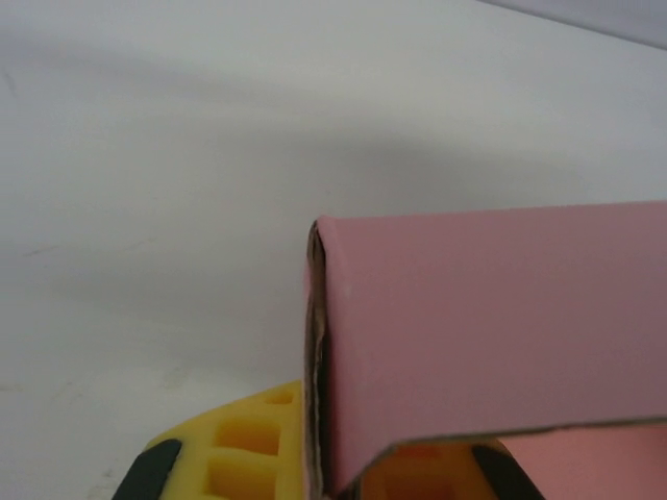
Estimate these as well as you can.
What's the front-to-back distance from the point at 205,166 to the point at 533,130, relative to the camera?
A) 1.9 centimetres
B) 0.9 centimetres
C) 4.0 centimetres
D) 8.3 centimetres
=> D
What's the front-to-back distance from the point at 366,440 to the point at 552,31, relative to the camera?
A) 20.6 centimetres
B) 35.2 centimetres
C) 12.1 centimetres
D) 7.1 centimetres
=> B
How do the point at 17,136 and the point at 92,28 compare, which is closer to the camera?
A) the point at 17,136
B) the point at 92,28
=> A
